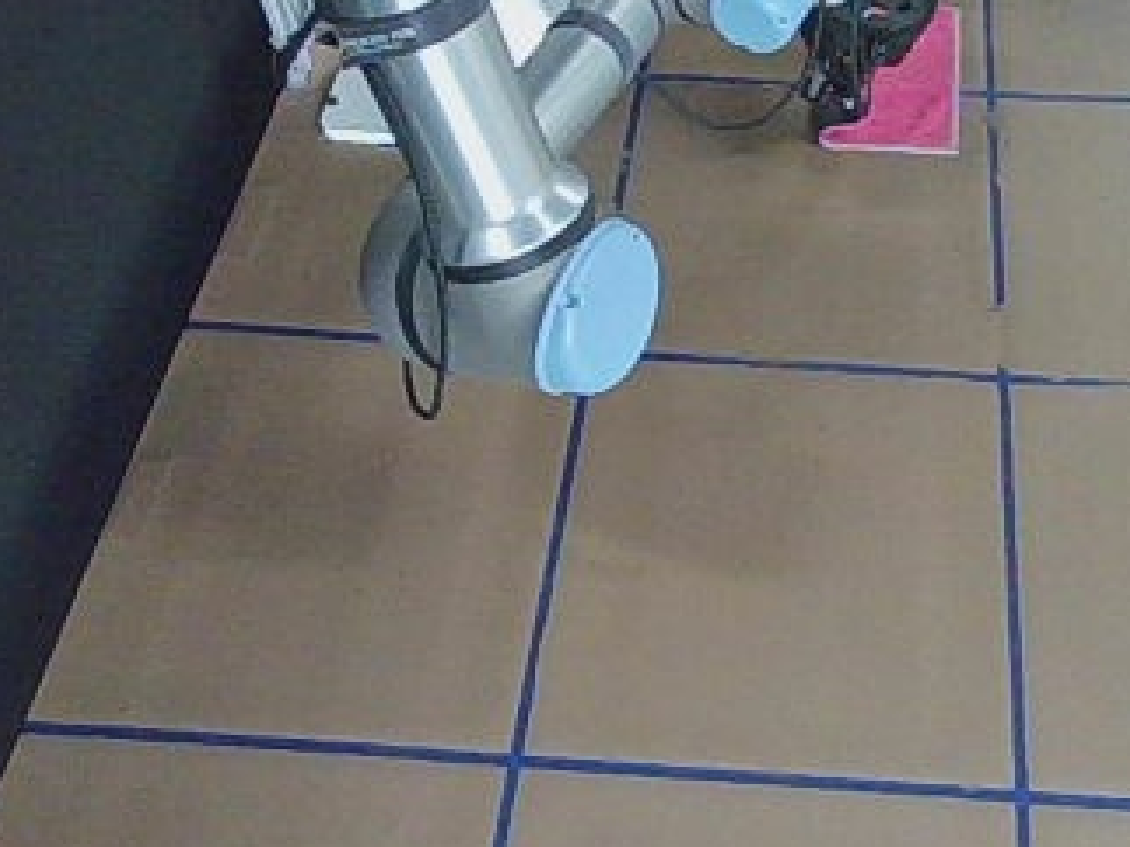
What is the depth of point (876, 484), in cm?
117.3
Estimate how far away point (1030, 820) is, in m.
1.000
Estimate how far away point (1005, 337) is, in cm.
127.1
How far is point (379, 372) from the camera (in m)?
1.240
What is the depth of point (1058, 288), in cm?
130.7
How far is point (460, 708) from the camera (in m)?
1.051
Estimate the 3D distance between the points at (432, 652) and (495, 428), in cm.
22.6
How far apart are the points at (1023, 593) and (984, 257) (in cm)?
38.4
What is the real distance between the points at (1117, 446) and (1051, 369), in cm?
10.3
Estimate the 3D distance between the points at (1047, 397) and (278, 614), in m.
0.719
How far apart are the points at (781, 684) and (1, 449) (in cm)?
71.3
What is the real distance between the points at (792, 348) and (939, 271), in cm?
18.0
